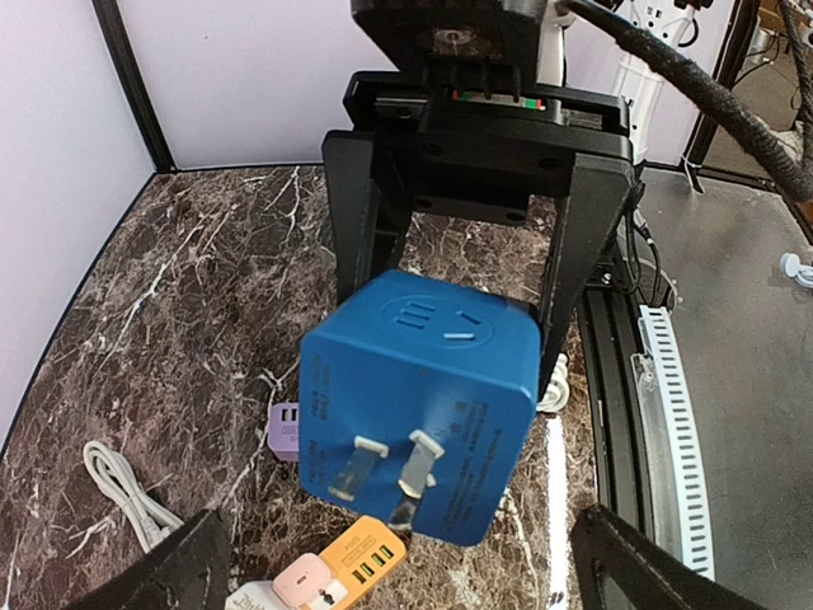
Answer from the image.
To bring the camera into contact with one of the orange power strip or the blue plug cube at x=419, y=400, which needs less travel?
the blue plug cube
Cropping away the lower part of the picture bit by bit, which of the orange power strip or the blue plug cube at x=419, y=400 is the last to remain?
the blue plug cube
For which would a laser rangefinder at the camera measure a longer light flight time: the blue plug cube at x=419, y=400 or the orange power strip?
the orange power strip
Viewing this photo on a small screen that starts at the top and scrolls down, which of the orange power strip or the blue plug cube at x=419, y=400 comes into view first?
the blue plug cube
